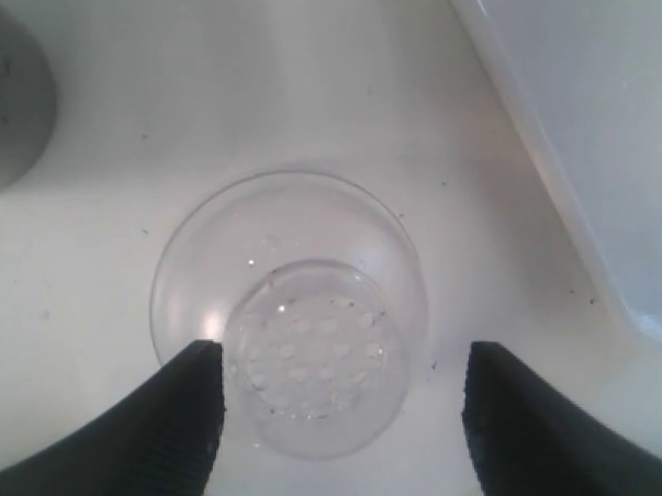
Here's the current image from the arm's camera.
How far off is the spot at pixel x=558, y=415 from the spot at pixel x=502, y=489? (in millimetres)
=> I get 22mm.
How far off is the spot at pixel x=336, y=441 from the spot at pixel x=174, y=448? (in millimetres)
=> I get 133mm.
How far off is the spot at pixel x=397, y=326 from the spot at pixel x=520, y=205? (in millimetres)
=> I get 67mm.
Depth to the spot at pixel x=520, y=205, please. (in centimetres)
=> Somewhere near 20.9cm.
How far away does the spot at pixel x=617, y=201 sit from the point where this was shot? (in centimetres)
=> The spot at pixel x=617, y=201 sits about 21.0cm away.
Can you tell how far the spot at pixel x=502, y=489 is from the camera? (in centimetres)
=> It's about 9.9cm away.
